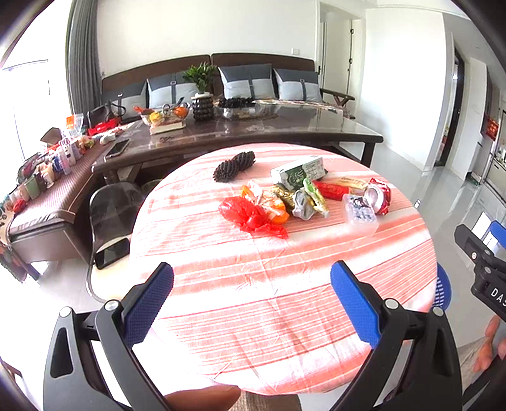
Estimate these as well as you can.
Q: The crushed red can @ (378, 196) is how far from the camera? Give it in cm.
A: 34.0cm
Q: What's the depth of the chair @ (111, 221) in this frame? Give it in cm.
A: 62.7cm
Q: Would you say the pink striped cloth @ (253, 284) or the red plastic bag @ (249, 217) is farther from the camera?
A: the red plastic bag
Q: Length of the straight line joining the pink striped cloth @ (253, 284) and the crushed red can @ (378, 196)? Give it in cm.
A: 30.3cm
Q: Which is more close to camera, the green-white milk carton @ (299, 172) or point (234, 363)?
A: point (234, 363)
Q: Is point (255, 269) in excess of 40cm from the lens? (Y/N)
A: N
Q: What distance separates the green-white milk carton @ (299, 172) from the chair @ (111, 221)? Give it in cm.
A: 71.7cm
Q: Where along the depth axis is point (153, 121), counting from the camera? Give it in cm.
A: 68.4cm
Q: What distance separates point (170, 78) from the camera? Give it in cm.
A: 151.2cm
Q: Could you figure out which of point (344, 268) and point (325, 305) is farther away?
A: point (325, 305)
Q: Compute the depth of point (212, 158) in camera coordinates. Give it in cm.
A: 55.5cm
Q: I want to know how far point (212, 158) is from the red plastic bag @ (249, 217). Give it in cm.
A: 32.1cm
